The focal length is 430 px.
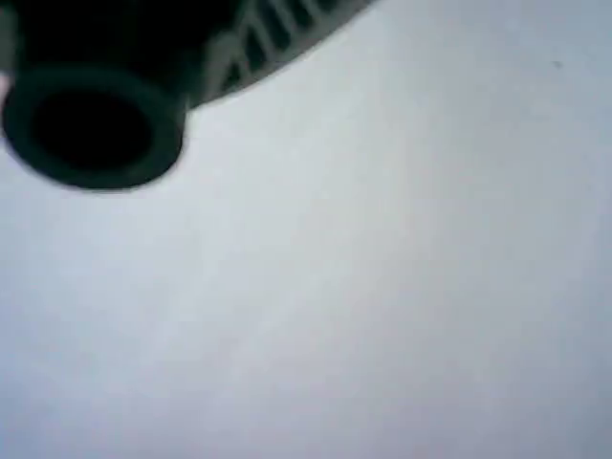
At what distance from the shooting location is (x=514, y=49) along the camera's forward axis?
0.672 feet

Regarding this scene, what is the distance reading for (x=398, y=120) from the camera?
0.702 ft

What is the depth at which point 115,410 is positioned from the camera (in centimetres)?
26.5

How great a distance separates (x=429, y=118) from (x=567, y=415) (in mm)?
208

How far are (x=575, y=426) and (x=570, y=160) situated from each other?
0.173 metres

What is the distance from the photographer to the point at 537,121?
0.706ft

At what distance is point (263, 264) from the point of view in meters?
0.237

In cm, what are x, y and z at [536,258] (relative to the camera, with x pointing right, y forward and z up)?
(12.1, 23.7, -1.6)

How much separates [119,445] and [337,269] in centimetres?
18.1

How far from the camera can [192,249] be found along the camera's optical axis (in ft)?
0.766

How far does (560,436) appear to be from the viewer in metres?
0.276

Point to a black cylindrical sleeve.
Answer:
(91, 129)

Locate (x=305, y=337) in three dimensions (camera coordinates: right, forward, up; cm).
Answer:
(-0.6, 25.1, -6.3)

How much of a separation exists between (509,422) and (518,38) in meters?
0.223

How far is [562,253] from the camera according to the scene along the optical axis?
9.32 inches
